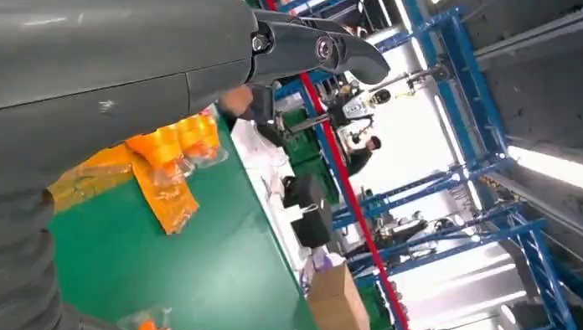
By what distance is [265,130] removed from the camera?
117.6 centimetres

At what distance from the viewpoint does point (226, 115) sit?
39.15 inches

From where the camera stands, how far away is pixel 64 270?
1.257ft

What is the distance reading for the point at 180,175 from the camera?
0.632m

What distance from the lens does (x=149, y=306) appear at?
473mm

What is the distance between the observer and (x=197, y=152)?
2.245 ft
